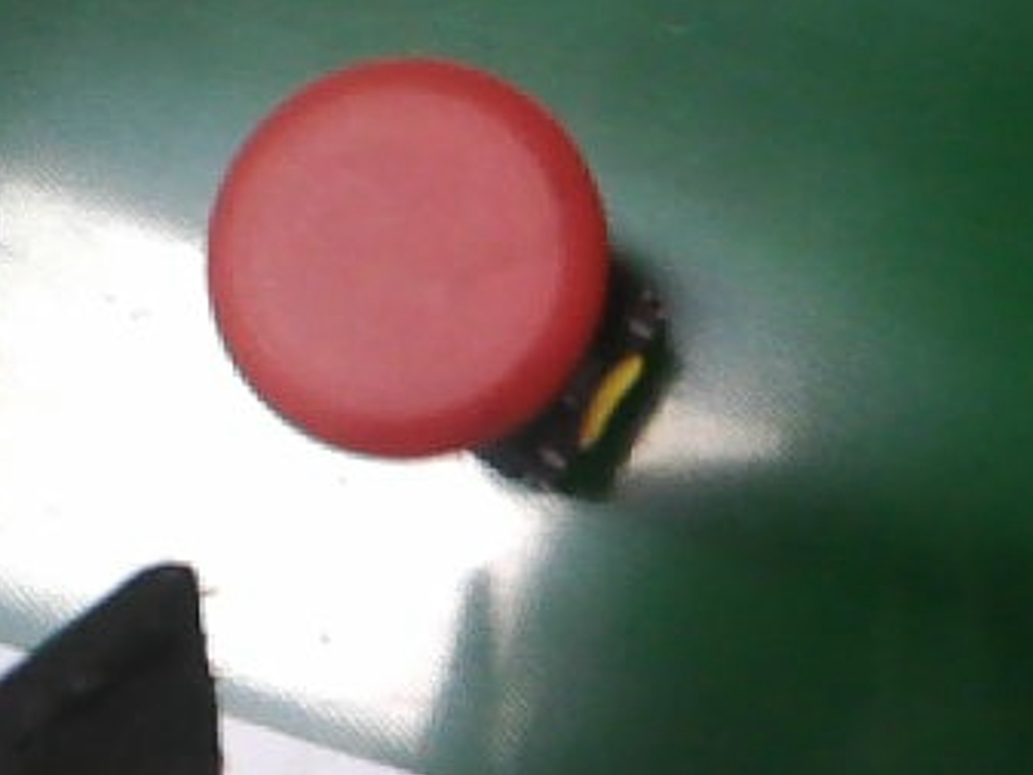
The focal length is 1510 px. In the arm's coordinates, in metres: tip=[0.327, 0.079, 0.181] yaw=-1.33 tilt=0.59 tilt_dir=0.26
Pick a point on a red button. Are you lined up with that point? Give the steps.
Red button: pixel (409, 246)
Where the gripper would land: (733, 643)
Offset right in the image ≈ -0.027 m
Offset up in the image ≈ 0.037 m
Image right, in the arm's axes = (cos(yaw), sin(yaw)) = (cos(-1.33), sin(-1.33)) = (0.238, -0.971)
Image up, in the arm's axes = (-sin(yaw), cos(yaw)) = (0.971, 0.238)
Move = offset right × image right + offset up × image up = -0.027 × (0.238, -0.971) + 0.037 × (0.971, 0.238) = (0.030, 0.035) m
New position = tip + move = (0.327, 0.079) + (0.030, 0.035) = (0.357, 0.114) m
Length of the move = √(0.030² + 0.035²) = 0.046 m
Lined up (within 0.02 m)? 0.046 ≥ 0.02, so no
